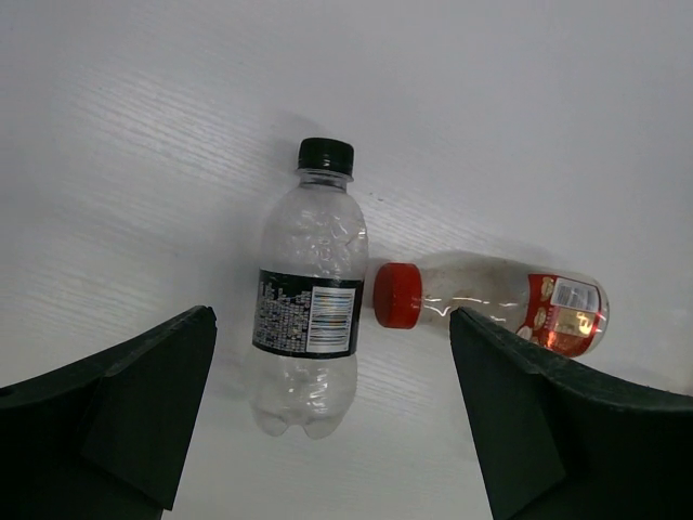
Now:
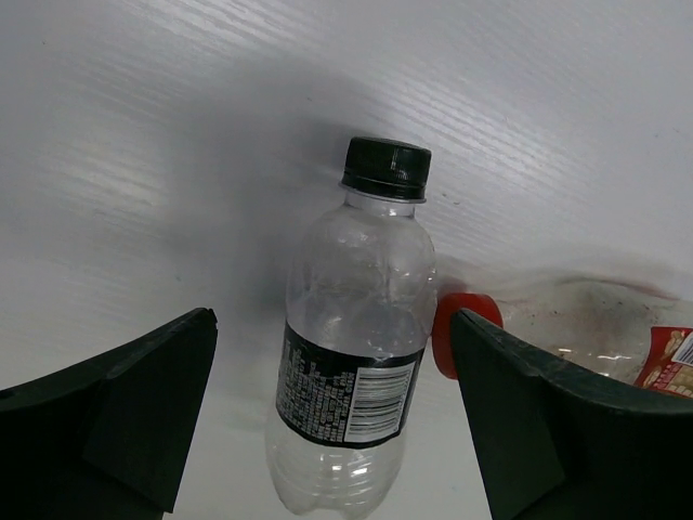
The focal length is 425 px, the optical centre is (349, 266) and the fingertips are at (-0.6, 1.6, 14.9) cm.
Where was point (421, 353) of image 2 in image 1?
[361, 287]
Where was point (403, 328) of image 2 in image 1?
[344, 259]
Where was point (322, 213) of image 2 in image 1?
[284, 194]
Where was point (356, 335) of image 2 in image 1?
[311, 262]
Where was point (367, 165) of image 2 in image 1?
[312, 153]
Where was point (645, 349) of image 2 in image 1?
[527, 294]
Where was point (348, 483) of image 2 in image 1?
[312, 394]
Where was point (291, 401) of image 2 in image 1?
[265, 327]
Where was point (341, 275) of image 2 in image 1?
[299, 225]
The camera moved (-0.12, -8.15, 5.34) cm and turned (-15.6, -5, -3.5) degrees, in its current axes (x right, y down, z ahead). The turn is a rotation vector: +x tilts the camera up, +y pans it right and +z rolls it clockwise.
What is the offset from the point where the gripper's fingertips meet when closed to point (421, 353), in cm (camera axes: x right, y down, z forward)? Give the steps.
Same point in image 1: (361, 287)
Lens distortion: small
Without the rotation = (361, 287) rotated by (15.6, 5, 3.5) degrees = (402, 171)
Parallax in y = 171 - 353 = -182 px
Pixels from centre = 171 - 266 = -95 px
Depth = (focal length × move down - pixels from centre × move ahead) / parallax = (425 × (-8.15) - (-95) × 5.34) / (-182) = (-3463.75 - (-507.3)) / (-182) = -2956.45 / (-182) = 16.2 cm
Right of the camera = (x - centre x) × depth / focal length = (421 - 349) × 16.2 / 425 = 2.7 cm
Down from the camera = (y - centre y) × depth / focal length = (353 - 266) × 16.2 / 425 = 3.3 cm
Offset = (right, down, depth) - fingertips = (2.7, 3.3, 16.2) - (-0.6, 1.6, 14.9) = (3.3, 1.7, 1.3) cm
Between the fingers? no
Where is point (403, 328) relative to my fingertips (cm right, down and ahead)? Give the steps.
Same point in image 1: (344, 259)
Lens distortion: small
Without the rotation = (344, 259) rotated by (15.6, 5, 3.5) degrees = (386, 140)
Parallax in y = 140 - 328 = -188 px
Pixels from centre = 140 - 266 = -126 px
Depth = (focal length × move down - pixels from centre × move ahead) / parallax = (425 × (-8.15) - (-126) × 5.34) / (-188) = (-3463.75 - (-672.84)) / (-188) = -2790.91 / (-188) = 14.8 cm
Right of the camera = (x - centre x) × depth / focal length = (403 - 349) × 14.8 / 425 = 1.9 cm
Down from the camera = (y - centre y) × depth / focal length = (328 - 266) × 14.8 / 425 = 2.2 cm
Offset = (right, down, depth) - fingertips = (1.9, 2.2, 14.8) - (-0.6, 1.6, 14.9) = (2.5, 0.6, -0.1) cm
Between the fingers? maybe
